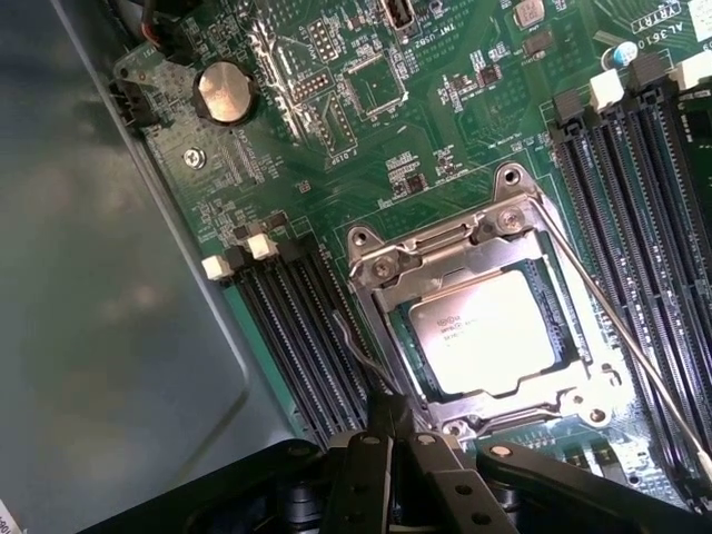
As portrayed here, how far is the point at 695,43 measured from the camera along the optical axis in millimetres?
127

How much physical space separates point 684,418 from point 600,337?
0.043 m

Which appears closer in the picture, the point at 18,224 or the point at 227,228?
the point at 18,224

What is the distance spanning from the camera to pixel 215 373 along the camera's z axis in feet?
0.545

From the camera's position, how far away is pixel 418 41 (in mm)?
141

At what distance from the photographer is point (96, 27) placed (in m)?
0.165

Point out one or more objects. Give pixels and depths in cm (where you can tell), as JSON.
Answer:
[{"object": "green circuit board", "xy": [333, 167], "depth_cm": 15.9}, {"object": "thin wire lever", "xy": [352, 346]}]

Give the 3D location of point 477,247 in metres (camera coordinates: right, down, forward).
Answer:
(0.041, -0.008, 0.148)

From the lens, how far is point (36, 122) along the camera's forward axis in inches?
5.19

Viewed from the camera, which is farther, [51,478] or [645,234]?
[645,234]

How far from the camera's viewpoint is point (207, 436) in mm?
151

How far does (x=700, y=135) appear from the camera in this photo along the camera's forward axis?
0.120m

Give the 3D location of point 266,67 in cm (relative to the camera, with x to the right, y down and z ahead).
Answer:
(-3.1, -7.2, 15.4)

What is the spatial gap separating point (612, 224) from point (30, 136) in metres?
0.182

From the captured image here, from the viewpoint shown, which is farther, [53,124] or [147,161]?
[147,161]

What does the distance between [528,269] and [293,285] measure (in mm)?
87

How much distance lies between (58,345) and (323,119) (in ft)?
0.351

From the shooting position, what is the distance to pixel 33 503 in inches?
3.77
